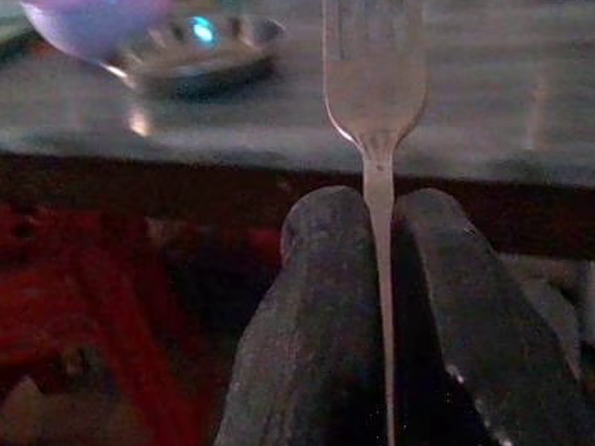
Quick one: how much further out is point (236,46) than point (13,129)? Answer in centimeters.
7.2
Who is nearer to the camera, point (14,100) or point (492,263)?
point (492,263)
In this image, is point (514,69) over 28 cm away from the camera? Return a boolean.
True
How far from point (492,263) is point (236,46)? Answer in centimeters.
46.1
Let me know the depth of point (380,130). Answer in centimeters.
11.4
